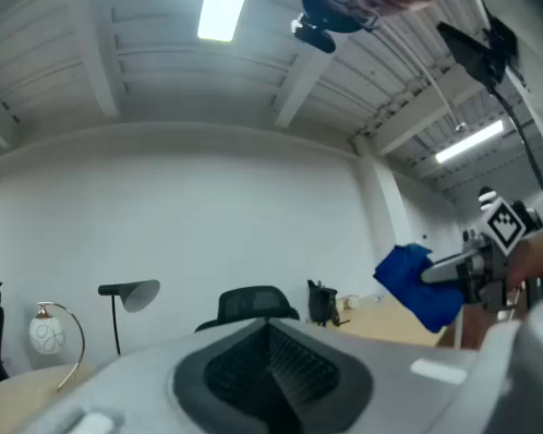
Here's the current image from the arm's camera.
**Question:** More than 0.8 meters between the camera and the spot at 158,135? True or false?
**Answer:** true

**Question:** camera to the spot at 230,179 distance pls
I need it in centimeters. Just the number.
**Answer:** 131.1

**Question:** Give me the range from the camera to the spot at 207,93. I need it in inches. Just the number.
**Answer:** 50.6

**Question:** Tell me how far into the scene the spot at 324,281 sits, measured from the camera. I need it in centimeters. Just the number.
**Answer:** 135.5

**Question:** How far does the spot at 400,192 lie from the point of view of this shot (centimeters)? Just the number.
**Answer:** 234.8

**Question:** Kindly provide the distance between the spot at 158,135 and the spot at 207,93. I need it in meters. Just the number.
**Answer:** 0.587

